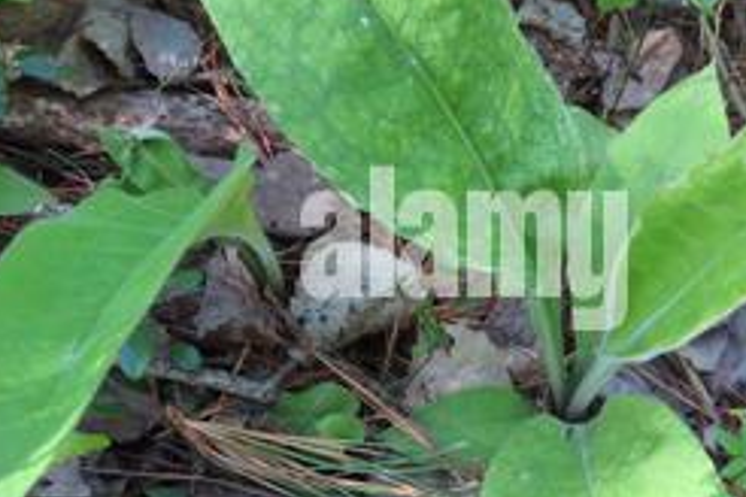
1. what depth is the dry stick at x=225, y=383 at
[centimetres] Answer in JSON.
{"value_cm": 53.0}
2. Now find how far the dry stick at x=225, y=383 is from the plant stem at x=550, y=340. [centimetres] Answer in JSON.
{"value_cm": 9.5}
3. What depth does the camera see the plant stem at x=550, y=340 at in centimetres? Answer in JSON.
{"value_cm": 51.0}
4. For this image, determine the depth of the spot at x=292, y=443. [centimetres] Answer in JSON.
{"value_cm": 51.7}
